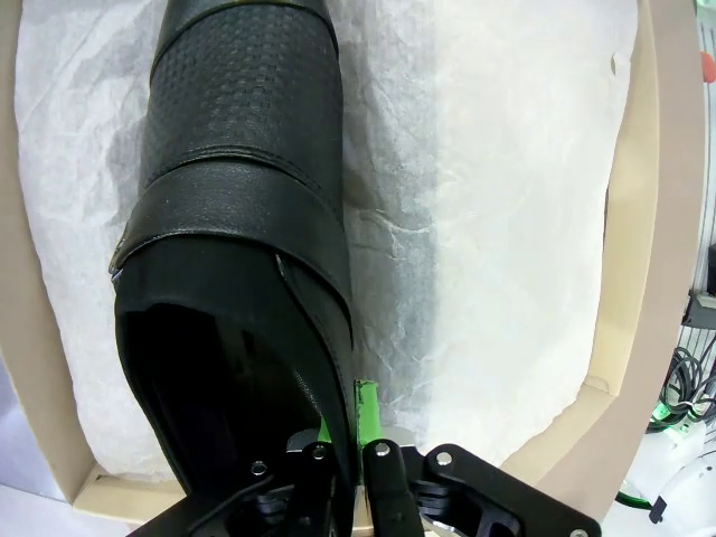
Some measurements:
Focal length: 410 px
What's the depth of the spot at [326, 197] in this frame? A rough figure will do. Depth: 107 mm.
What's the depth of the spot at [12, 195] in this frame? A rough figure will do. Depth: 155 mm.
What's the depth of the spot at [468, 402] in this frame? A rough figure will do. Depth: 188 mm.
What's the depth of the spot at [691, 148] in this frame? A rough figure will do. Depth: 280 mm.
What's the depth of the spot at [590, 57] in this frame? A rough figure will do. Depth: 195 mm.
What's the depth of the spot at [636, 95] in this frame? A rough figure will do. Depth: 233 mm.
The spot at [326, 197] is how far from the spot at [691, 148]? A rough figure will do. I'd say 386 mm.
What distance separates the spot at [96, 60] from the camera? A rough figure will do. Roughly 148 mm from the viewpoint.
